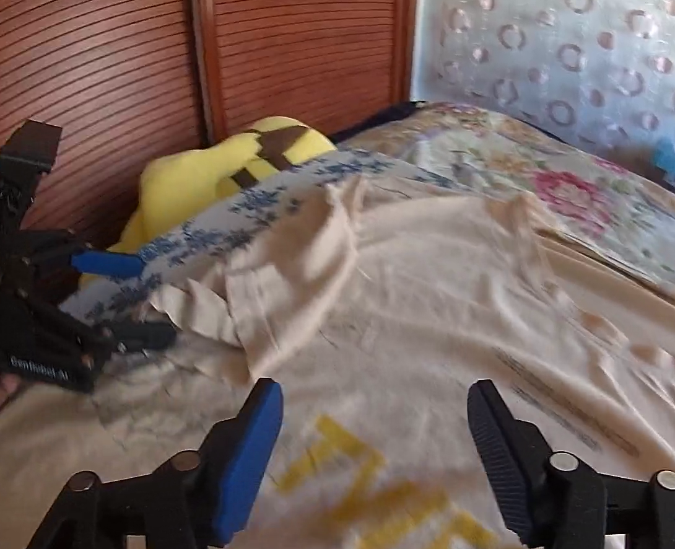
In this photo, does the spot at (637, 302) lie less than 55 cm from the point the shot was taken from?
yes

In this photo, does the spot at (519, 311) lie less than 40 cm from the point the shot was taken from?
yes

In this photo, does the spot at (476, 115) lie less than 200 cm from the point the shot was taken from?
yes

In this photo, does the spot at (581, 159) lie less than 170 cm from the point the shot was taken from?
yes

In this photo, does the spot at (381, 401) lie less than 30 cm from the point the shot was taken from?
yes

In this photo, does the spot at (332, 262) lie less than 50 cm from the point the shot was taken from?
yes

What's the depth to the spot at (638, 49) in centimetres?
113.6 cm

